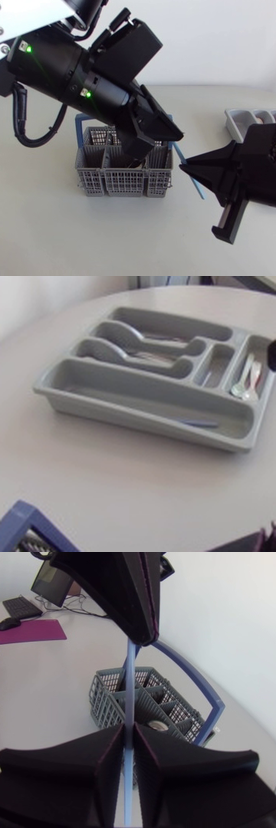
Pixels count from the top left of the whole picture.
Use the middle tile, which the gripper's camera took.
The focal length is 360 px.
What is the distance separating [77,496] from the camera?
1.565ft

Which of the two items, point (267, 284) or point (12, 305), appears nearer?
point (12, 305)

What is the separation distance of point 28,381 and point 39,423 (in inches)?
5.20

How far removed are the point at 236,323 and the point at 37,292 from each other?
54.5cm

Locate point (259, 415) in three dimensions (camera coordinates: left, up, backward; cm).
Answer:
(-17.0, -0.2, -49.1)

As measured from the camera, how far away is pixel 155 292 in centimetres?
91.4

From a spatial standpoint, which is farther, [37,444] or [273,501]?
[37,444]

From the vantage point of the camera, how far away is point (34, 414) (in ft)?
2.023

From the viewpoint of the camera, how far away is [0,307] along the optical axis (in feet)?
2.719

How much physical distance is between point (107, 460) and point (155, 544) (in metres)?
0.151

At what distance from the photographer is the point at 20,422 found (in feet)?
1.999

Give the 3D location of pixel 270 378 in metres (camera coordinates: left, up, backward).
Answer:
(-0.210, 0.058, -0.551)

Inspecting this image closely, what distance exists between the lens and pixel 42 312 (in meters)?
0.974

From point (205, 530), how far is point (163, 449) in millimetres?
142

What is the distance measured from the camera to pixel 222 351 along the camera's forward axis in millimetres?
616

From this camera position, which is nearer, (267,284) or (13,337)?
(13,337)

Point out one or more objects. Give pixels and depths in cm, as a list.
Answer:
- organizer (157, 381): 55.8 cm

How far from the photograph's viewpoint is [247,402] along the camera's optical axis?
1.665 feet
